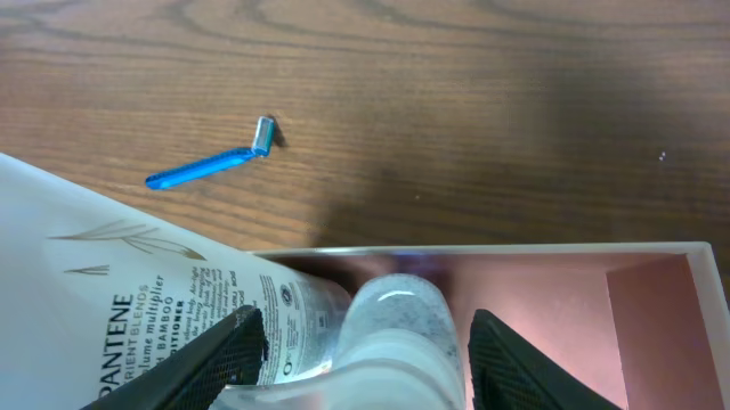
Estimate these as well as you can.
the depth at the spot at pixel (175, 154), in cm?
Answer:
Its depth is about 30.7 cm.
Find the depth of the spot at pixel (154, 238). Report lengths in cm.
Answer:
Estimated at 8.2 cm.
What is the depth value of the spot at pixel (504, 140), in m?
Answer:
Somewhere near 0.244 m.
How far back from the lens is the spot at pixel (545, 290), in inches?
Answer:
It's about 8.3 in away.
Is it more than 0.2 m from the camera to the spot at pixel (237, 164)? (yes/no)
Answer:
Yes.
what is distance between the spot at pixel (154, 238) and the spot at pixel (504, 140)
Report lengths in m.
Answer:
approx 0.220 m
